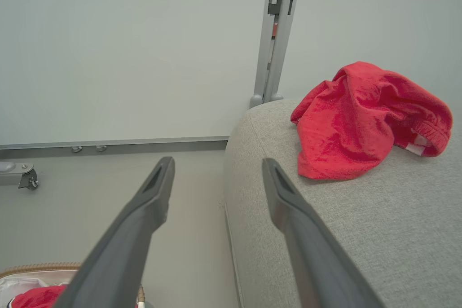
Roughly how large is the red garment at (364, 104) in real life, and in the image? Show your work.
Real span ≈ 11.9 cm
Endpoints: (353, 63), (380, 163)
Span in the image = √((380 − 353)² + (163 − 63)²) = 104 px
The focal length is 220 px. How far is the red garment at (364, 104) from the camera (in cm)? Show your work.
Depth = focal length × real span ÷ span in the image = 220 × 11.9 ÷ 104 = 25.2 cm
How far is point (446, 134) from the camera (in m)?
0.236
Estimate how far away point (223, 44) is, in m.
0.614
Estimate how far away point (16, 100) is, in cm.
66.0
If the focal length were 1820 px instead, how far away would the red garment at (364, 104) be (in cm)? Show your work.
Depth = focal length × real span ÷ span in the image = 1820 × 11.9 ÷ 104 = 208.2 cm
